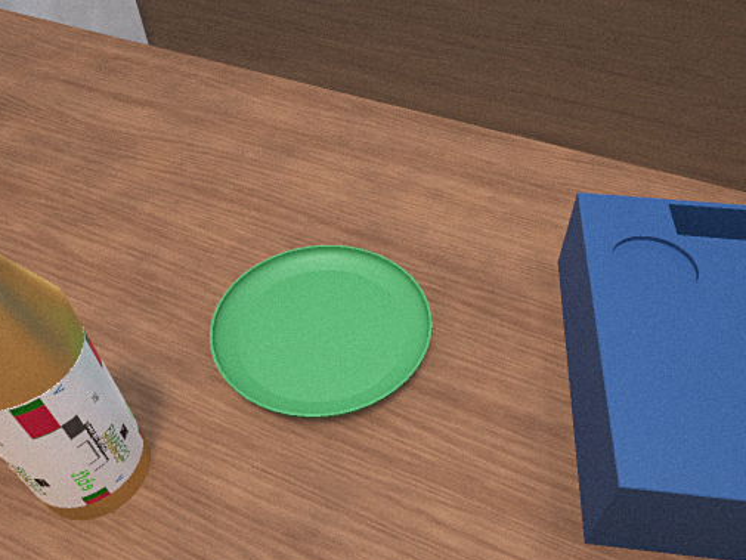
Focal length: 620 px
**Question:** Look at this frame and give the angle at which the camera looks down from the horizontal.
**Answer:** about 46°

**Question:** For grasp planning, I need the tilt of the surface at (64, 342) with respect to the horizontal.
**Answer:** about 89°

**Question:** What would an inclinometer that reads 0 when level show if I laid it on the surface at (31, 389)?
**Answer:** about 90°

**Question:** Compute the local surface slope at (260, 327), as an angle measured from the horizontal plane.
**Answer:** about 0°

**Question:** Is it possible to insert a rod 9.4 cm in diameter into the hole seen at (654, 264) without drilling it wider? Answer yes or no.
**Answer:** no

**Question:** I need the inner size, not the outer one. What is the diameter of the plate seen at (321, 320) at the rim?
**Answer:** about 13.3 cm

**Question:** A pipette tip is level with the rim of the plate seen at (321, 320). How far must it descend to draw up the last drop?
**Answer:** about 1.0 cm

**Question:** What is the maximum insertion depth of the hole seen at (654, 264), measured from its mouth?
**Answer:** about 0.3 cm

